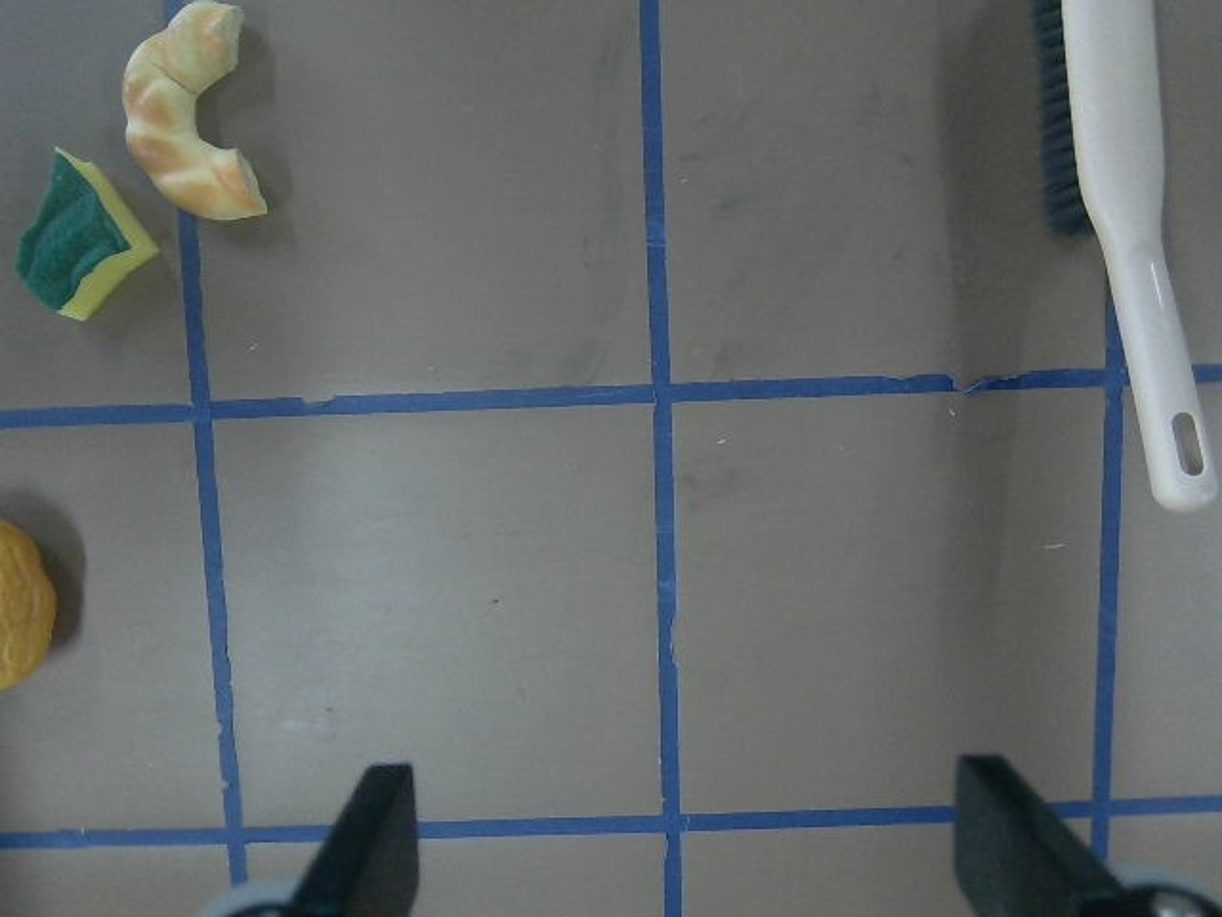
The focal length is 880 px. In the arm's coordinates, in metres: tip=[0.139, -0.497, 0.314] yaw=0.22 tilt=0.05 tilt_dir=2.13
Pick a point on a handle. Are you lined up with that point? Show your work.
Handle: pixel (1177, 453)
Spot straight below the gripper: (650, 540)
Gap right in the image ≈ 0.229 m
Gap up in the image ≈ 0.046 m
Image right, in the arm's axes = (cos(yaw), sin(yaw)) = (cos(0.22), sin(0.22)) = (0.976, 0.218)
Image up, in the arm's axes = (-sin(yaw), cos(yaw)) = (-0.218, 0.976)
Move = gap right × image right + gap up × image up = 0.229 × (0.976, 0.218) + 0.046 × (-0.218, 0.976) = (0.213, 0.095) m
Goal = tip + move = (0.139, -0.497) + (0.213, 0.095) = (0.352, -0.402) m
Length of the move = √(0.213² + 0.095²) = 0.233 m
Lined up (within 0.02 m)? 0.233 ≥ 0.02, so no
